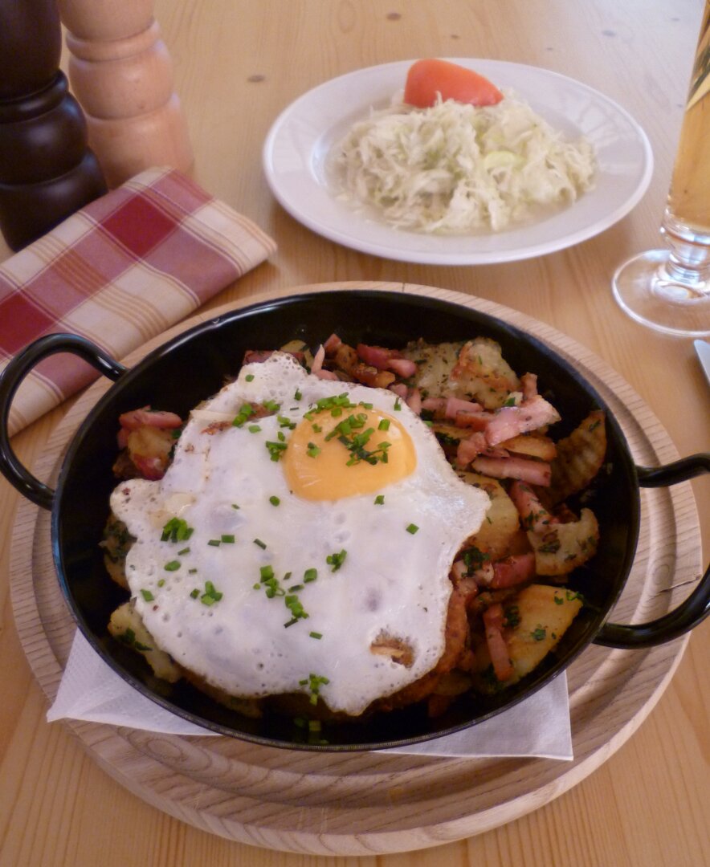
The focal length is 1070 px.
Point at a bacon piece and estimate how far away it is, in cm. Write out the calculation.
Pixel: (497, 641)
Opposite edges: (491, 605), (503, 680)
Span in the image = sqrt((503 - 491)^2 + (680 - 605)^2) = 76 px
Physical span ≈ 2.6 cm
Depth = focal length * physical span / span in the image = 1070 * 2.6 / 76 = 36.6 cm
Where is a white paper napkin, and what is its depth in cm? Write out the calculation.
Pixel: (480, 738)
Opposite edges: (60, 691), (571, 738)
Span in the image = sqrt((571 - 60)^2 + (738 - 691)^2) = 513 px
Physical span ≈ 17.6 cm
Depth = focal length * physical span / span in the image = 1070 * 17.6 / 513 = 36.7 cm
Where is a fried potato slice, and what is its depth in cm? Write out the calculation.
Pixel: (528, 632)
Opposite edges: (479, 689), (566, 588)
Span in the image = sqrt((566 - 479)^2 + (689 - 588)^2) = 133 px
Physical span ≈ 4.6 cm
Depth = focal length * physical span / span in the image = 1070 * 4.6 / 133 = 37.0 cm
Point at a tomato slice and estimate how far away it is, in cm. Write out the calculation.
Pixel: (447, 85)
Opposite edges: (406, 79), (502, 94)
Span in the image = sqrt((502 - 406)^2 + (94 - 79)^2) = 97 px
Physical span ≈ 5.8 cm
Depth = focal length * physical span / span in the image = 1070 * 5.8 / 97 = 64.0 cm
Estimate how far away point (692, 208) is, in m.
0.51
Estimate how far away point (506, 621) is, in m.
0.38
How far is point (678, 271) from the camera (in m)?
0.56
